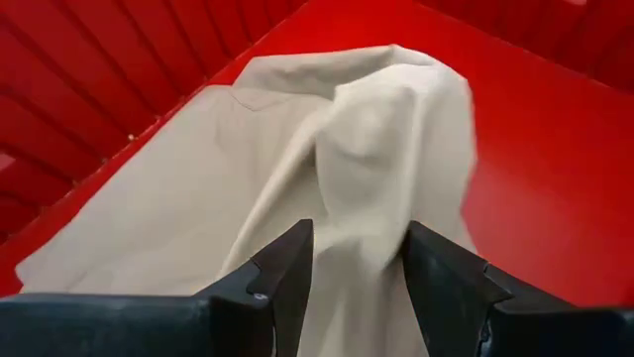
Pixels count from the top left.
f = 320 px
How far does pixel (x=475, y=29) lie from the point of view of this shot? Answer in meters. 0.325
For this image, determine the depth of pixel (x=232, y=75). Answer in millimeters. 319
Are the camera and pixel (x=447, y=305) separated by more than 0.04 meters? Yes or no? yes
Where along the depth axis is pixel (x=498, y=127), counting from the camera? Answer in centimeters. 26.9
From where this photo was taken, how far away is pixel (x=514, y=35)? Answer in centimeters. 30.2
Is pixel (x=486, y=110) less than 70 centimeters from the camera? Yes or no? yes
